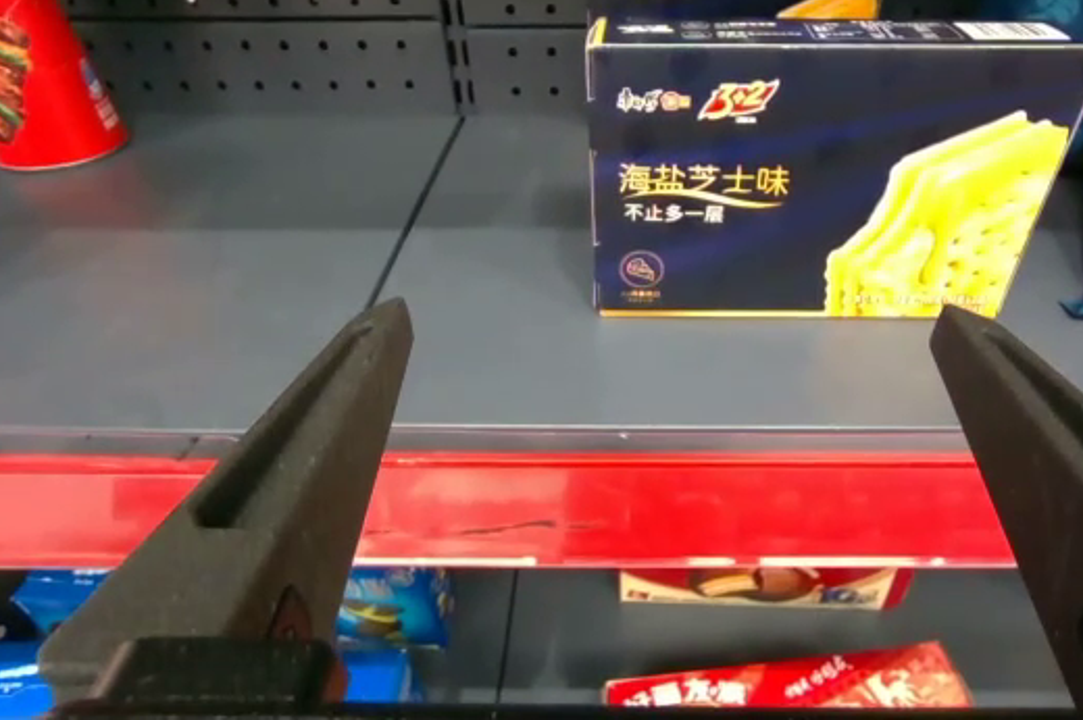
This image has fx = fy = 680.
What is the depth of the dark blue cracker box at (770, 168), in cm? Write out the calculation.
Real size ≈ 16.2 cm
Endpoints: (591, 167), (1055, 171)
Size in the image = sqrt((1055 - 591)^2 + (171 - 167)^2) = 464 px
Depth = focal length * real size / size in the image = 680 * 16.2 / 464 = 23.7 cm
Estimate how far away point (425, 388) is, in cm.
24.8
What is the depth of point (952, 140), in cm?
22.9
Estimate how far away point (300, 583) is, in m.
0.080
